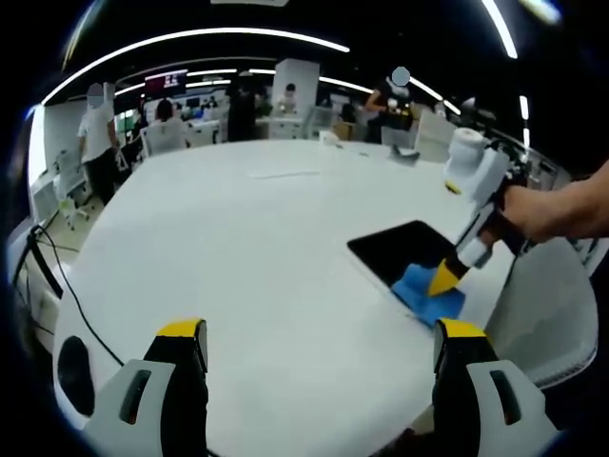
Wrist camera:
Compute the depth difference, pixel <186, 188> minus pixel <343, 261>. Use mm. Answer: 158 millimetres
how much deeper in the frame is pixel <202, 124> than pixel <445, 151>
Use mm. Answer: 810 millimetres
How much distance separates the camera from pixel <442, 339>? Use mm. Answer: 79 millimetres
For pixel <321, 299> and pixel <451, 97>, which is farther from the camera? Answer: pixel <451, 97>
